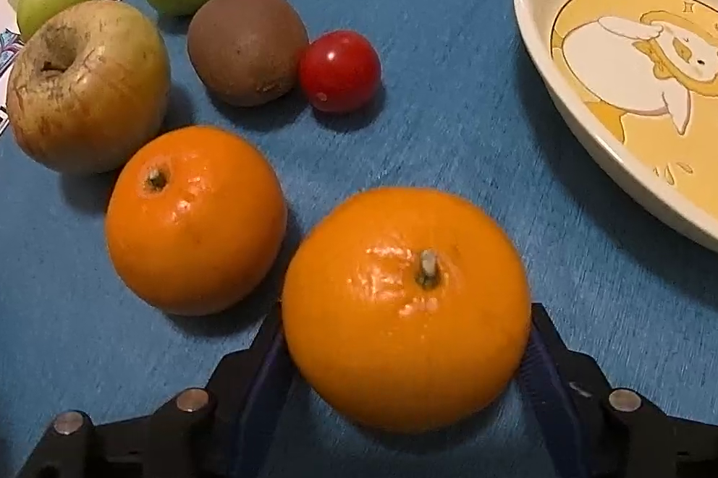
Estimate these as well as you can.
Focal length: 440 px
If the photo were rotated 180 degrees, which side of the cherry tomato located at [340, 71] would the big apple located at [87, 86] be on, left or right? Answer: right
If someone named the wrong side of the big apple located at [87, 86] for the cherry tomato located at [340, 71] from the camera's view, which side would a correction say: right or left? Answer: right
